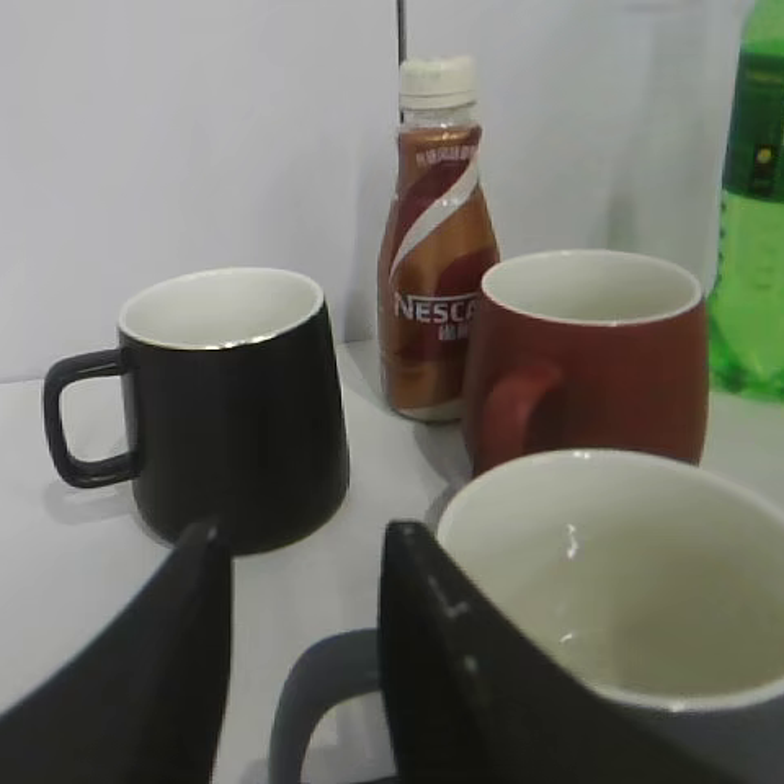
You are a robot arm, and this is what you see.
### What depth does the camera see the bottle near column 438, row 244 at?
Looking through the camera, the bottle near column 438, row 244 is about 35.1 centimetres away.

### To center the gripper on the black cup, go left or right?
To grasp the black cup, the jaws have to slide left.

### Left/right offset of the bottle near column 438, row 244 with respect to the end effector?
To line the gripper up with the bottle near column 438, row 244, it needs to move 6.3 centimetres right.

### How far forward along the gripper's pointing direction does the black cup sit relative to the gripper's fingertips?
Looking down the gripper's axis, the fingertips are behind the black cup by 15.5 centimetres.

